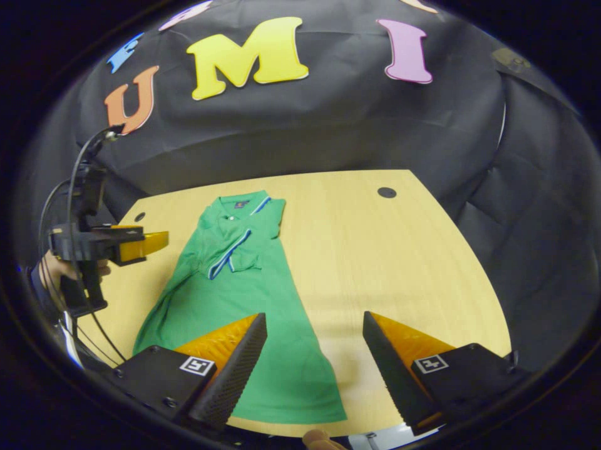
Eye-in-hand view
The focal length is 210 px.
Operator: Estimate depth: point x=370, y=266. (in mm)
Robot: 343 mm.
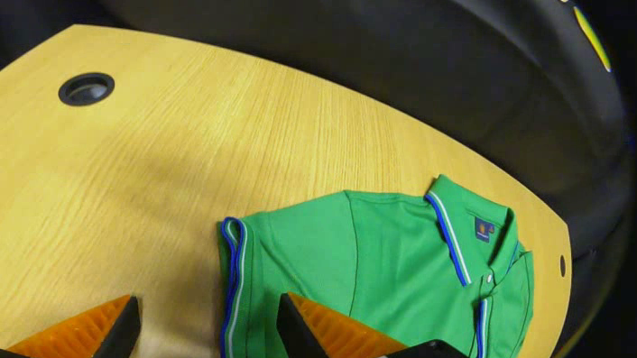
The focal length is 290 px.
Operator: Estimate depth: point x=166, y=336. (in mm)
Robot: 115 mm.
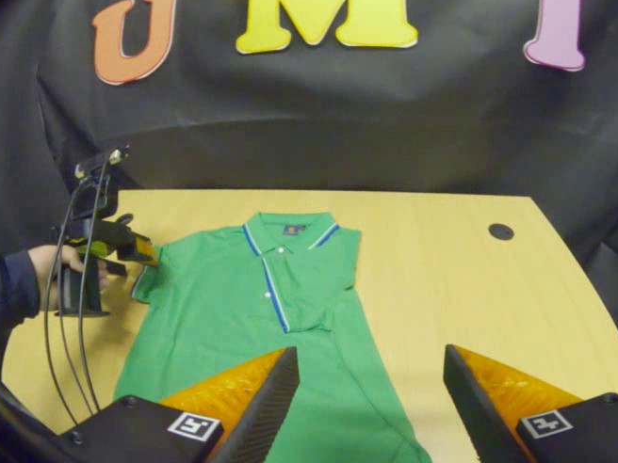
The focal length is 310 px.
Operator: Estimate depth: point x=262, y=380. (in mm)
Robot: 116 mm.
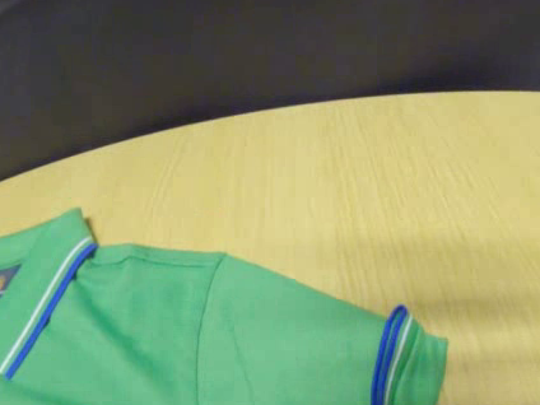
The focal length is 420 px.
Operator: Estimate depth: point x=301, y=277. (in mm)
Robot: 191 mm.
